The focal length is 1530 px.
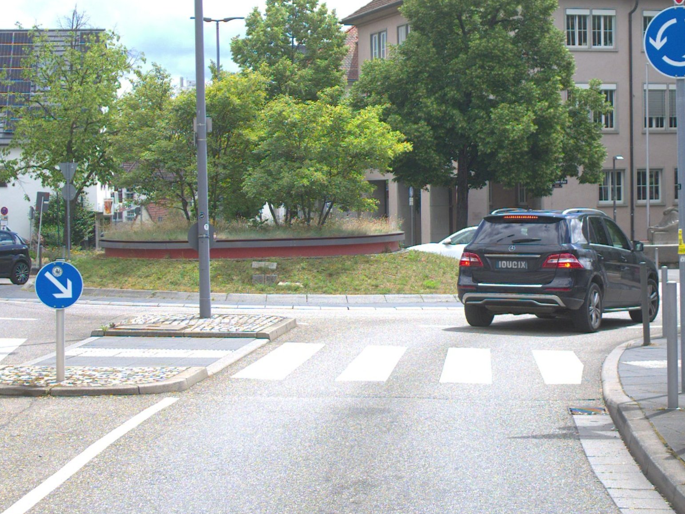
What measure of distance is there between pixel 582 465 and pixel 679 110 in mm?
60652

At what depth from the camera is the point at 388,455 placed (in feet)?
33.4

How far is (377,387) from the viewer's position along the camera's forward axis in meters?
14.2

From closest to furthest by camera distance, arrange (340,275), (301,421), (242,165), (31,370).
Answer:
(301,421), (31,370), (340,275), (242,165)

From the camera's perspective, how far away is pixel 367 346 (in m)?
18.9

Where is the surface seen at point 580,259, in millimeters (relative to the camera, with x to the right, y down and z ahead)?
(3283, 29, 21182)

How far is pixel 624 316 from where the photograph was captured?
26.2 meters

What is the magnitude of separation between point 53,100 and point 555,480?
5465 cm

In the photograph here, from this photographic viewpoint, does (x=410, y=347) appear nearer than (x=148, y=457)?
No

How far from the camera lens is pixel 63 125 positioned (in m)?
58.7

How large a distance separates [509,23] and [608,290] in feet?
122

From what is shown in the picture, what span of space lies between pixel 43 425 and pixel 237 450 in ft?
5.88

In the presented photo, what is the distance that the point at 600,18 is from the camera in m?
67.4

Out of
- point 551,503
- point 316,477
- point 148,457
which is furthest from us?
point 148,457

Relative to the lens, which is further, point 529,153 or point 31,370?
point 529,153

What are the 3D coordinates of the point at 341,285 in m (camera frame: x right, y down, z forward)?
(-0.01, 0.56, 30.47)

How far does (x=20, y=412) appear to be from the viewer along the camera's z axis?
12101 mm

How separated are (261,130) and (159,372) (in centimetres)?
1985

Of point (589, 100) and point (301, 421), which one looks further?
point (589, 100)

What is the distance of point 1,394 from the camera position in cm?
1294

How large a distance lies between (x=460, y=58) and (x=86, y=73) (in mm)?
15536

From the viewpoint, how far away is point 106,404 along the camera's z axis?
1255 centimetres

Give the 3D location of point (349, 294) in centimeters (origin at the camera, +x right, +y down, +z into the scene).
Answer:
(14, 74, 2994)
